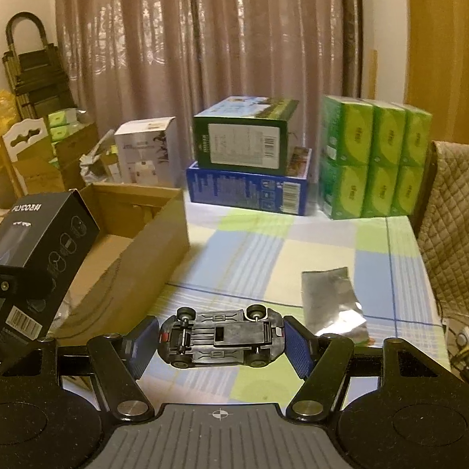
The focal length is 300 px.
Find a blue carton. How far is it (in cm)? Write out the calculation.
Pixel: (283, 194)
Opposite edges: (187, 168), (307, 182)
Apparent size = √((307 − 187)² + (182 − 168)²) = 121 px
Actual size ≈ 27.3 cm
Depth = focal length × actual size / apparent size = 300 × 27.3 / 121 = 67.7 cm
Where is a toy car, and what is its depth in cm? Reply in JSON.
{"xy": [235, 337], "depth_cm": 12.9}
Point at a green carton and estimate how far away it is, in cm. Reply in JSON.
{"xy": [348, 119], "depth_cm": 50.8}
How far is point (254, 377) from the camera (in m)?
0.360
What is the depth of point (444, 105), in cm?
52.8
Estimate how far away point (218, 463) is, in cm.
4.3
